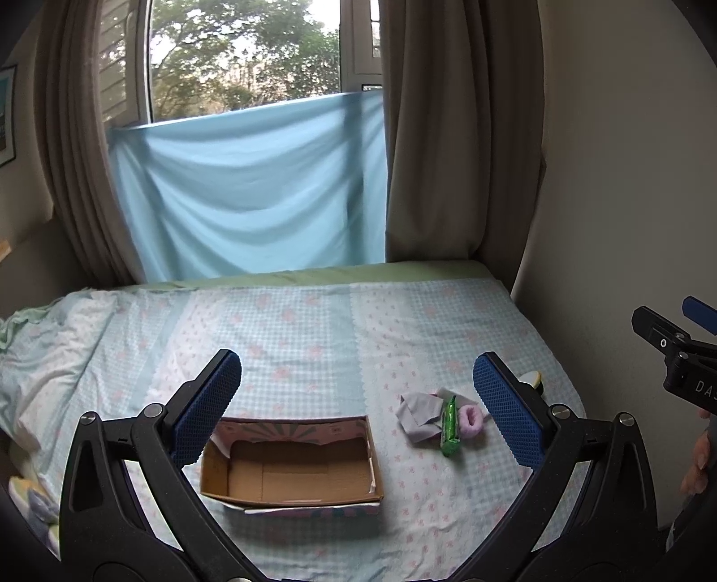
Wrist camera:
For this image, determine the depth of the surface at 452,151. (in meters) about 0.79 m
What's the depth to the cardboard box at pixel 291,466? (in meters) about 0.45 m
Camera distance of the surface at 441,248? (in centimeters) about 102 cm
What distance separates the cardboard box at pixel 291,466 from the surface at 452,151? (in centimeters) about 96 cm
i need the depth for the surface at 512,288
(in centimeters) about 108 cm
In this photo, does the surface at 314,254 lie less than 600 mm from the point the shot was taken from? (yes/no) no
